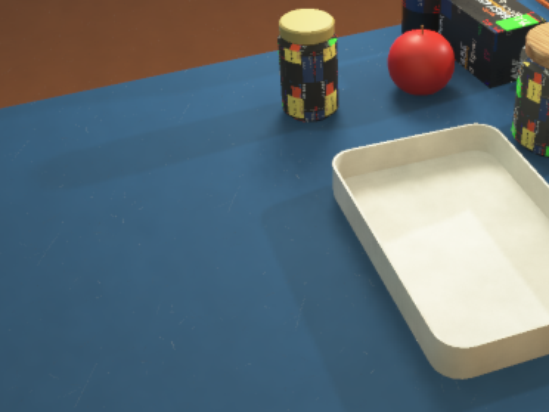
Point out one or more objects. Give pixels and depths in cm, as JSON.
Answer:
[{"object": "jar", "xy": [309, 64], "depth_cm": 87.8}]

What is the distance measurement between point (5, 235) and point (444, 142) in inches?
16.35

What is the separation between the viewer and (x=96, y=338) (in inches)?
27.43

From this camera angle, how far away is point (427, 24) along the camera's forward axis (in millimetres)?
1038

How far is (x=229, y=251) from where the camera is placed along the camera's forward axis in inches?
30.24

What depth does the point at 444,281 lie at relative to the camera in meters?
0.714

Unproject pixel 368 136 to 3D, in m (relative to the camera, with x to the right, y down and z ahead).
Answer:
(0.097, -0.072, 0.898)

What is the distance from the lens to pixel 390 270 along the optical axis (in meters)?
0.696

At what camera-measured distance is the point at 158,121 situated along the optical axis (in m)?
0.944

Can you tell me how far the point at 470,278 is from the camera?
0.714 m

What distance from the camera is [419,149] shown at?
2.765 feet

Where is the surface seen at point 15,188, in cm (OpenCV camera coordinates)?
(-24.3, -1.7, 86.4)
